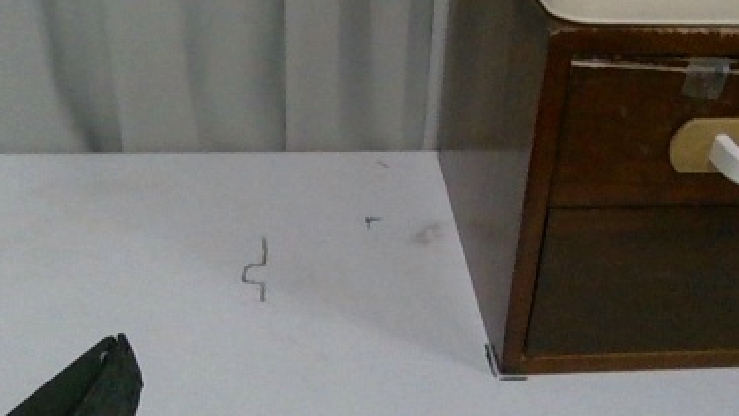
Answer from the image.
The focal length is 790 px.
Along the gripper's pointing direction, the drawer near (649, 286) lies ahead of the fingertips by 26.7 cm.
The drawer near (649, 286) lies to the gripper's right.
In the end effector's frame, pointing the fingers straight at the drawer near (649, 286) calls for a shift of 14.5 cm right and 19.7 cm down.
